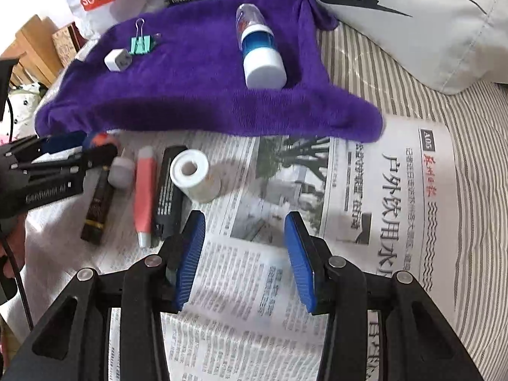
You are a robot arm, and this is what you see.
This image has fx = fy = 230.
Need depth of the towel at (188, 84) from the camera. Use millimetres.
Estimated at 234 mm.
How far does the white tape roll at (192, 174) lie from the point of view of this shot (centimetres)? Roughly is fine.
Estimated at 15 cm.
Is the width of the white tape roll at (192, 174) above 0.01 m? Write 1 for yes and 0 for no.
1
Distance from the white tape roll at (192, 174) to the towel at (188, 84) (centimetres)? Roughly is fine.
Roughly 12 cm.
